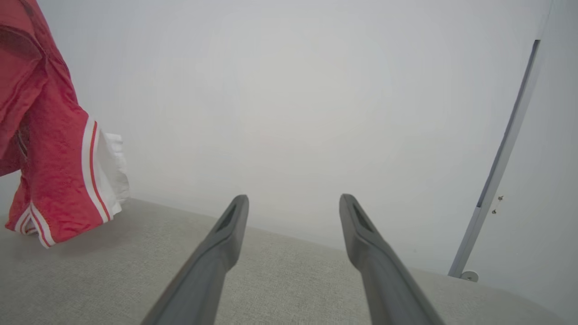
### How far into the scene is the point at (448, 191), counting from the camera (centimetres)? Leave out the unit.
50.8

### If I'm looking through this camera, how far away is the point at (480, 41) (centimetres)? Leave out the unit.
43.8

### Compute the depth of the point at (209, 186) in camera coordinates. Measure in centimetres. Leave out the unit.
65.2

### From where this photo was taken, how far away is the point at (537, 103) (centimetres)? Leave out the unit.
48.2

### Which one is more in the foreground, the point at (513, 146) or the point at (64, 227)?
point at (64, 227)

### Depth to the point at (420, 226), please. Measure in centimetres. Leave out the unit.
53.7

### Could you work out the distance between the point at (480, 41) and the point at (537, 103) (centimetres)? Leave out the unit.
21.4

